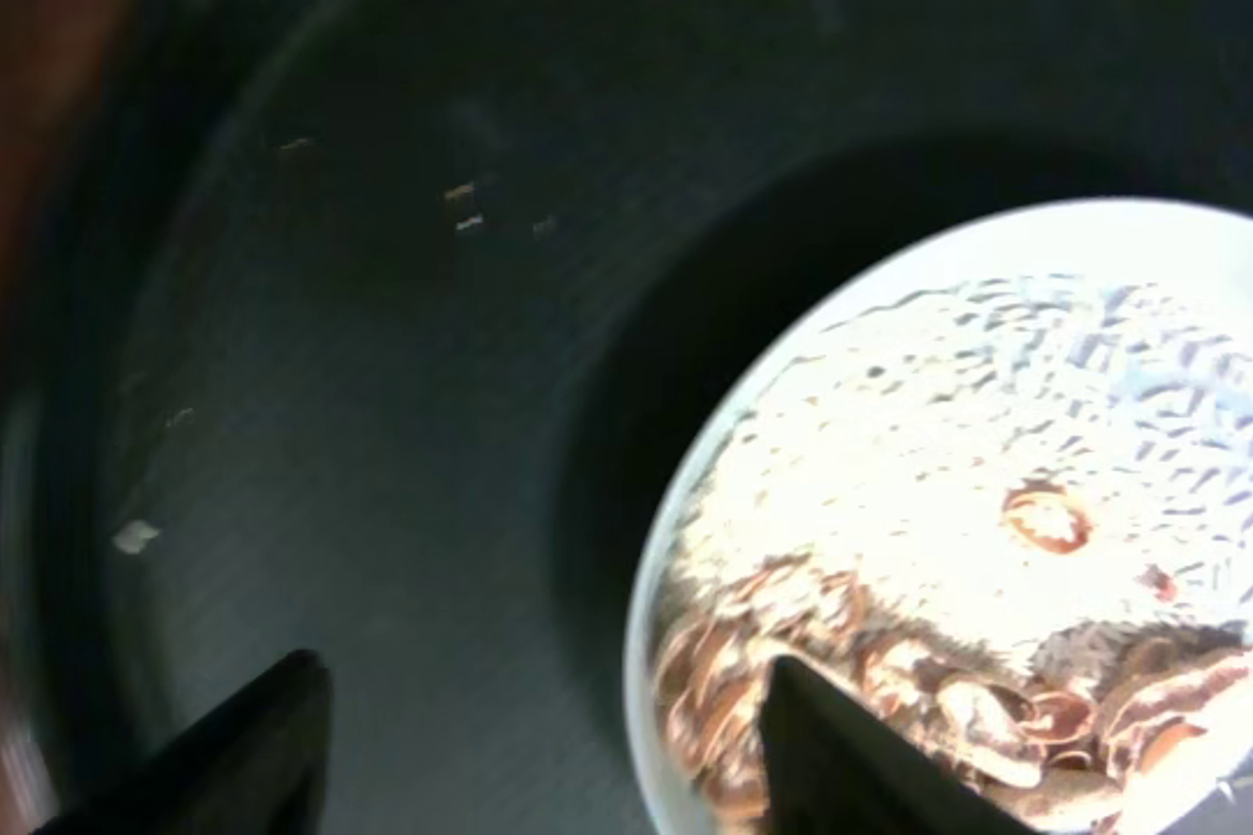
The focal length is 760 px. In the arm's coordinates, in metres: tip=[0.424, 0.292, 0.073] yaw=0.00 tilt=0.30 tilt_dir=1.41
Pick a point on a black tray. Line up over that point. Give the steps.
Black tray: pixel (437, 242)
Going straight down, the gripper lands at: (525, 526)
Error right in the image ≈ -0.018 m
Error up in the image ≈ 0.062 m
Image right, in the arm's axes = (cos(yaw), sin(yaw)) = (cos(0.00), sin(0.00)) = (1.000, 0.000)
Image up, in the arm's axes = (-sin(yaw), cos(yaw)) = (0.000, 1.000)
Move = error right × image right + error up × image up = -0.018 × (1.000, 0.000) + 0.062 × (0.000, 1.000) = (-0.018, 0.062) m
Goal = tip + move = (0.424, 0.292) + (-0.018, 0.062) = (0.406, 0.354) m
Distance to move = √((-0.018)² + 0.062²) = 0.065 m
Lined up already (within 0.02 m)? 0.065 ≥ 0.02, so no
